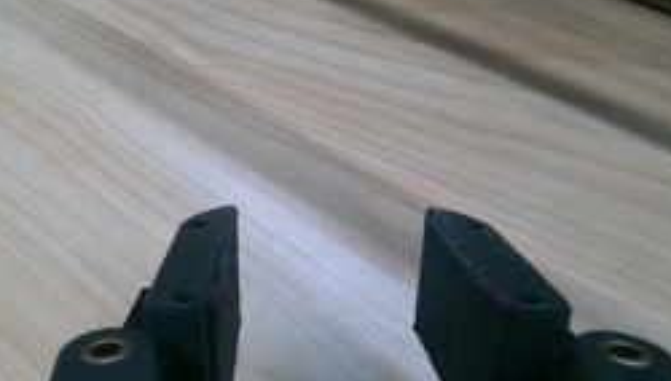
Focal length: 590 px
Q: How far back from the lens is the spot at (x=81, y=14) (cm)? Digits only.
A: 19.3
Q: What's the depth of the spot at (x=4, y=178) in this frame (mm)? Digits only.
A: 149
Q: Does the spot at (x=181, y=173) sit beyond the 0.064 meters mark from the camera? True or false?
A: true
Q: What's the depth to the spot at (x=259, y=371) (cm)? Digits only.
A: 11.8
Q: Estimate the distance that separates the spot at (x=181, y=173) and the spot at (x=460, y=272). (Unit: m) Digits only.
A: 0.090
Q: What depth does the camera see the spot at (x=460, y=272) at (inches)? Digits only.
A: 3.3
